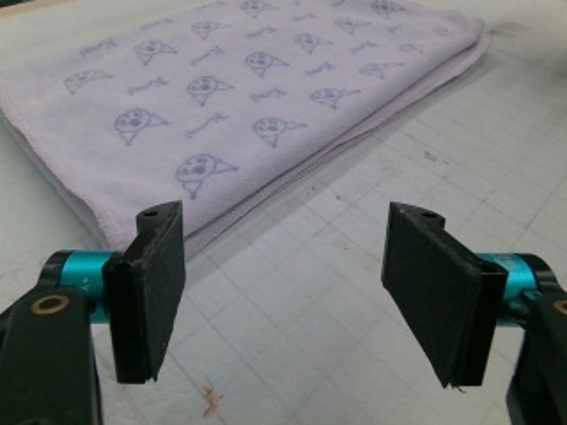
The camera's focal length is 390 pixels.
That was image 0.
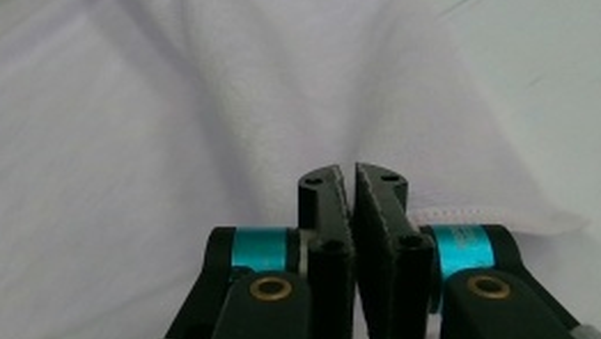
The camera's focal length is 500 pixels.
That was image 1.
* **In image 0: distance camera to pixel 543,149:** 269 mm.
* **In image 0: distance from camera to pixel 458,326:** 76 mm.
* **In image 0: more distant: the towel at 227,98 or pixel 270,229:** The towel at 227,98.
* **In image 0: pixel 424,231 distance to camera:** 91 mm.
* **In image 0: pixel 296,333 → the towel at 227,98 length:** 147 mm.
